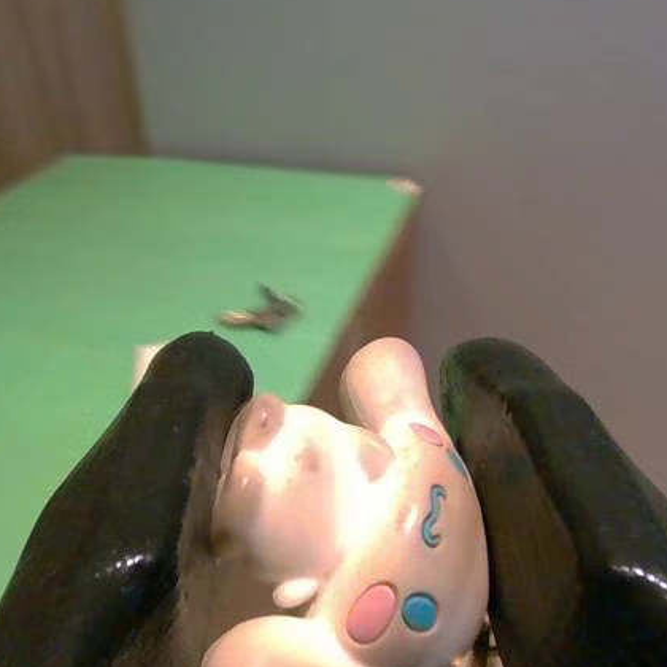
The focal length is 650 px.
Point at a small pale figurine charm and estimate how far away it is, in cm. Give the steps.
Position in the image: (356, 520)
Opposite edges: (215, 512), (480, 512)
Size in pixels = 480 - 215 = 265 px
True size ~ 3.1 cm
Distance from the camera = focal length * true size / size in pixels = 650 * 3.1 / 265 = 7.6 cm
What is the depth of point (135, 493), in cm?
6.0
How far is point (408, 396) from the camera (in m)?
0.095
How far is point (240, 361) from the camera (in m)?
0.091
